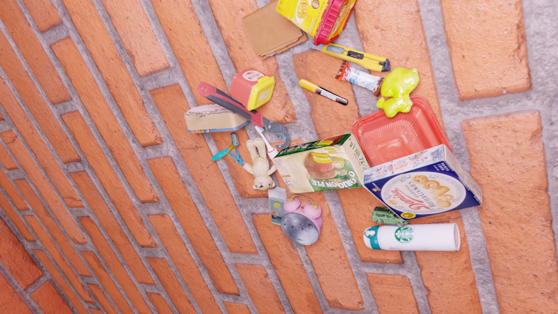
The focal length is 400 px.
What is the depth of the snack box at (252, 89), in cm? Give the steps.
Edge pixels: (229, 89), (273, 89)
Physical size ≈ 10.6 cm
Size in the image = 273 - 229 = 44 px
Depth = focal length · physical size / size in the image = 400 · 10.6 / 44 = 96.4 cm
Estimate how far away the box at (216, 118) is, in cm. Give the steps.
Edge pixels: (186, 124), (249, 121)
Physical size ≈ 16.7 cm
Size in the image = √((249 - 186)² + (124 - 121)²) = 63 px
Depth = focal length · physical size / size in the image = 400 · 16.7 / 63 = 106.0 cm
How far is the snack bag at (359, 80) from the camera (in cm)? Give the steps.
Edge pixels: (339, 69), (381, 87)
Physical size ≈ 9.7 cm
Size in the image = √((381 - 339)² + (87 - 69)²) = 46 px
Depth = focal length · physical size / size in the image = 400 · 9.7 / 46 = 84.3 cm
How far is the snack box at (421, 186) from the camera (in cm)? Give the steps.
Edge pixels: (363, 173), (481, 204)
Physical size ≈ 25.7 cm
Size in the image = √((481 - 363)² + (204 - 173)²) = 122 px
Depth = focal length · physical size / size in the image = 400 · 25.7 / 122 = 84.3 cm
